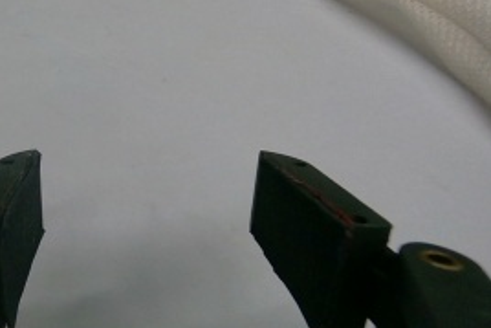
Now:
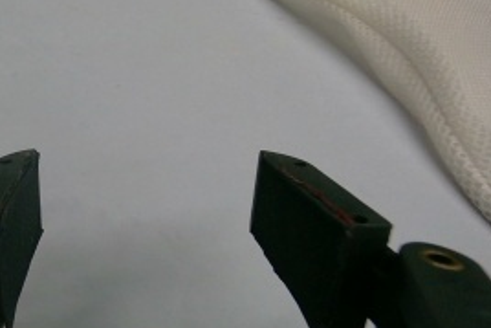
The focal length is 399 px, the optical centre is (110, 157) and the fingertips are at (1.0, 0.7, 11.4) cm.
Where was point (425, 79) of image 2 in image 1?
out of view
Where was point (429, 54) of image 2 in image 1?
out of view
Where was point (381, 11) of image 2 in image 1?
out of view
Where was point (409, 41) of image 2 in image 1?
[481, 21]
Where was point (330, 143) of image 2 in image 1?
[390, 134]
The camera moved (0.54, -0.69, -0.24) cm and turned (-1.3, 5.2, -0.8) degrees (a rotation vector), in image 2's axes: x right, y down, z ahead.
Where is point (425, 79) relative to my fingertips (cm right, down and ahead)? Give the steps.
In image 1: out of view, so can't triangulate
Depth ≈ 21.8 cm
Right of the camera ≈ 17.5 cm
Down from the camera ≈ -4.3 cm
From the fingertips = (right, down, depth) - fingertips = (17.5, -4.3, 21.8) - (1.0, 0.7, 11.4) = (16.5, -5.0, 10.4) cm
Between the fingers? no
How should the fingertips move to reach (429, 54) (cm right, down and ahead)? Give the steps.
In image 1: out of view, so can't triangulate
Depth ≈ 21.9 cm
Right of the camera ≈ 17.7 cm
Down from the camera ≈ -5.8 cm
From the fingertips = (right, down, depth) - fingertips = (17.7, -5.8, 21.9) - (1.0, 0.7, 11.4) = (16.7, -6.5, 10.5) cm
Between the fingers? no
